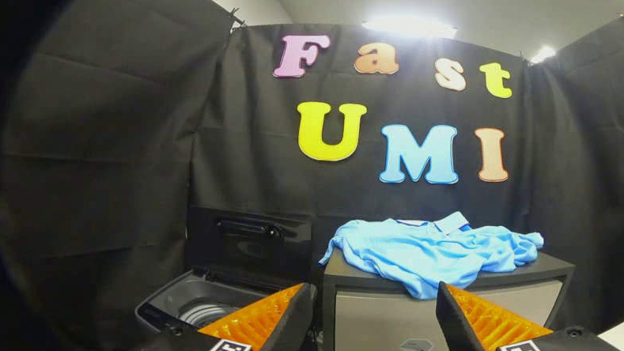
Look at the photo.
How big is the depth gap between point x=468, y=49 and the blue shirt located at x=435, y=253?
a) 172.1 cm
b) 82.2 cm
b)
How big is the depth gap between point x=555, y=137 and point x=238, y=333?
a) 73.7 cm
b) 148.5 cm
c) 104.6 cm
a)
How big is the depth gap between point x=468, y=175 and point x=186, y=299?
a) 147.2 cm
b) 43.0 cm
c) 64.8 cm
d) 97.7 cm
b)
